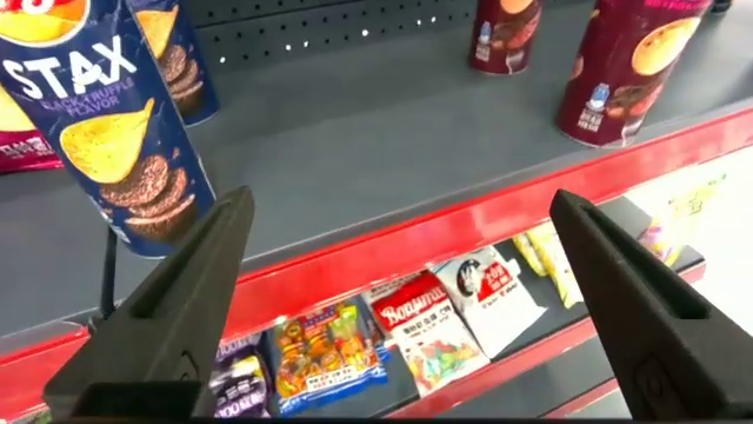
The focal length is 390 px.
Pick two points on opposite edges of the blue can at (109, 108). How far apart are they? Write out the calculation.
Real size ≈ 6.4 cm
Edge pixels: (55, 151), (159, 70)
Apparent size = √((159 − 55)² + (151 − 70)²) = 132 px
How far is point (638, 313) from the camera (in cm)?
8.7
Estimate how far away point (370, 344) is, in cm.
61.0
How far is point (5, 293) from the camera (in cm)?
24.0
